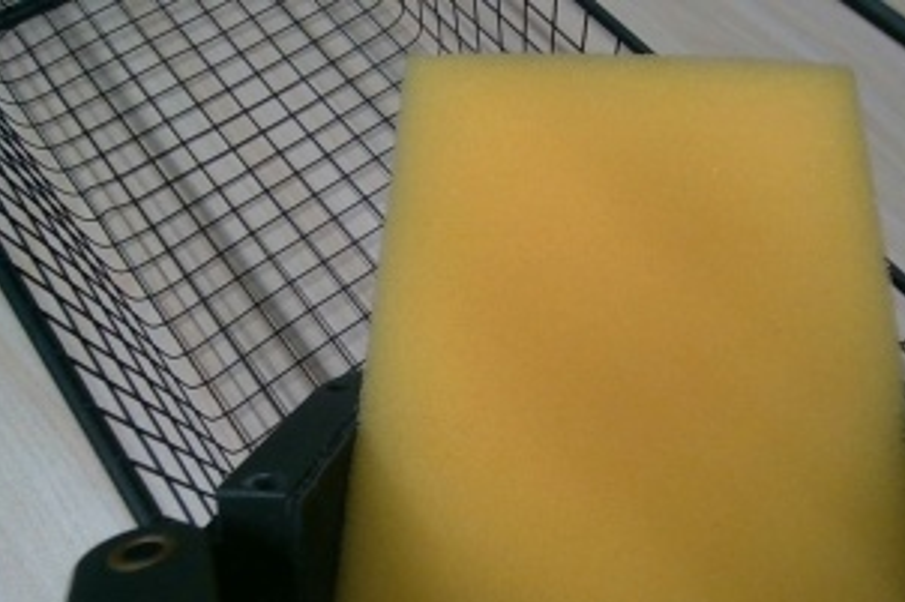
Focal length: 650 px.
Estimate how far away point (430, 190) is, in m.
0.08
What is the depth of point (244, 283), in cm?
22.4
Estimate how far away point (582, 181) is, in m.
0.08
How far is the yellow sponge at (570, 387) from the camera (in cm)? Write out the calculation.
Physical size ≈ 6.5 cm
Opposite edges: (364, 387), (903, 387)
Size in the image = 903 - 364 = 539 px
Distance from the camera = focal length × physical size / size in the image = 650 × 6.5 / 539 = 7.8 cm
